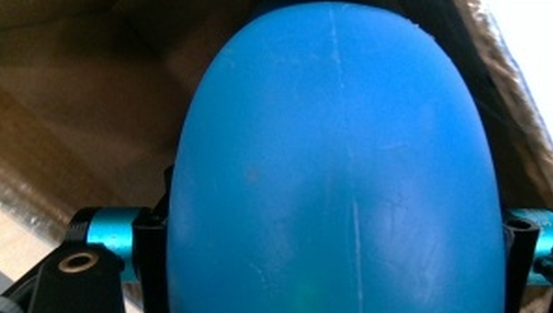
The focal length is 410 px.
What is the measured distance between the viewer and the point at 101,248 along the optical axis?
7.3 cm

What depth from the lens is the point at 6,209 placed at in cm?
8.2

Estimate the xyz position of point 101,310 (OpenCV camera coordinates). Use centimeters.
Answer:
(-2.6, 2.3, 6.0)

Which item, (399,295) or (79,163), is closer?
(399,295)

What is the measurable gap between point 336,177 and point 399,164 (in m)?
0.011

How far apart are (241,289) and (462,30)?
0.207ft

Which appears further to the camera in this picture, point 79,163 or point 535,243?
point 79,163

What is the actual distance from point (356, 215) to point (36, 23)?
12.8 centimetres

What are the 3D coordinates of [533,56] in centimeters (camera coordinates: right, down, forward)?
(15.7, -6.1, 24.7)

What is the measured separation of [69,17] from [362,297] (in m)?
0.160

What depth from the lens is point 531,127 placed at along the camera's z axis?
82mm

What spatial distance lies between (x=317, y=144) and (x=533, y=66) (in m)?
0.244

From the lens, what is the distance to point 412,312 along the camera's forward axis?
60 millimetres

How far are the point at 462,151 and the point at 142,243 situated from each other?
62 millimetres

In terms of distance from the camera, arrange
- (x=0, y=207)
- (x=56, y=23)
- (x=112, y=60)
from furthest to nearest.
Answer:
1. (x=112, y=60)
2. (x=56, y=23)
3. (x=0, y=207)

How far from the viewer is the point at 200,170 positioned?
0.071 meters

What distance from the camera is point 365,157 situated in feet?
0.216

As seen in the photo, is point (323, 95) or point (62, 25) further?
point (62, 25)

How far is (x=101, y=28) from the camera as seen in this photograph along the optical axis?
0.188 m

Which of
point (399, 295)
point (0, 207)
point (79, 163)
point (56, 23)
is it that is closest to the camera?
point (399, 295)

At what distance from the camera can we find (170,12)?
8.85 inches

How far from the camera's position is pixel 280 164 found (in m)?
0.066

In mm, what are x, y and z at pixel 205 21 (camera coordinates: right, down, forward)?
(-39, -74, 228)
